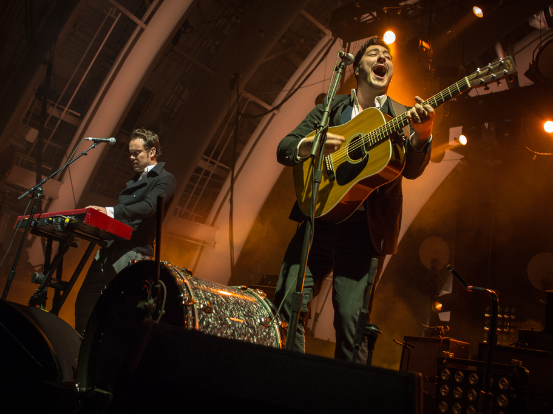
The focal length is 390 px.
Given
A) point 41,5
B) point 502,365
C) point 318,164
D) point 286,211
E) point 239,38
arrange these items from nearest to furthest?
point 318,164 → point 502,365 → point 41,5 → point 239,38 → point 286,211

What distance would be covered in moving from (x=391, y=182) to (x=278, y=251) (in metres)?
6.27

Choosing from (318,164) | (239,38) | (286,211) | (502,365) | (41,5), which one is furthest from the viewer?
(286,211)

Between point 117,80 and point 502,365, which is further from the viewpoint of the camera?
point 117,80

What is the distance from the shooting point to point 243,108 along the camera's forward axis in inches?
288

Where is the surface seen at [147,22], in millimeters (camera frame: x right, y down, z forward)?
(-1960, -2807, 5921)

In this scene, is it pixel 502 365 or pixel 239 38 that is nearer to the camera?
pixel 502 365

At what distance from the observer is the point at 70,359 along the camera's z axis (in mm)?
1863

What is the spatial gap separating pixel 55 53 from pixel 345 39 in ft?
14.2

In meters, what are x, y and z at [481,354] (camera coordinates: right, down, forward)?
(2.59, 1.86, 5.05)

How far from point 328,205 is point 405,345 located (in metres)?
4.26

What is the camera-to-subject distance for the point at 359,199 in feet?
6.78

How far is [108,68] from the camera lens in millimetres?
6198

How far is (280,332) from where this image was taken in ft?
6.33

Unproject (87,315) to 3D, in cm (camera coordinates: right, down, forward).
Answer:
(-144, 83, 296)

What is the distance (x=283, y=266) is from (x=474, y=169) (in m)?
9.36

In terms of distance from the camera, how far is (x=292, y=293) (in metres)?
2.01

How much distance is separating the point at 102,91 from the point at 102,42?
0.74 metres

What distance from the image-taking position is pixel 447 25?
276 inches

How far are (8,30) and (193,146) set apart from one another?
2994 mm

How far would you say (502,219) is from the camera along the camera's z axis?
9.44 meters

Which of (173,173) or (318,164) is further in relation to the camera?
(173,173)

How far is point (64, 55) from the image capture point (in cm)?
576
